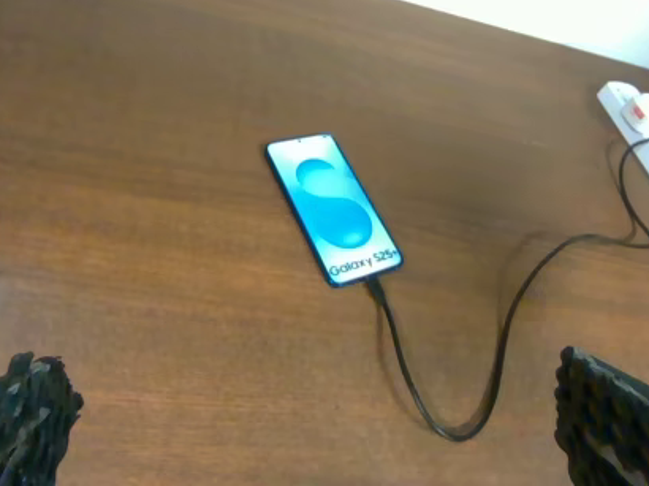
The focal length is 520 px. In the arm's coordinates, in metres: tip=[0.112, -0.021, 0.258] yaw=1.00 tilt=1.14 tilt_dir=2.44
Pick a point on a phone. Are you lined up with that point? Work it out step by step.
Phone: pixel (355, 249)
Going straight down, the gripper lands: below the picture
Gap right in the picture ≈ 0.112 m
Gap up in the picture ≈ 0.214 m
Picture right, in the arm's axes = (cos(yaw), sin(yaw)) = (cos(1.00), sin(1.00)) = (0.540, 0.841)
Picture up, in the arm's axes = (-sin(yaw), cos(yaw)) = (-0.841, 0.540)
Move = gap right · picture right + gap up · picture up = 0.112 · (0.540, 0.841) + 0.214 · (-0.841, 0.540) = (-0.119, 0.210) m
Goal = tip + move = (0.112, -0.021) + (-0.119, 0.210) = (-0.007, 0.189) m
Length of the move = √((-0.119)² + 0.210²) = 0.241 m
Lined up (within 0.02 m)? 0.241 ≥ 0.02, so no
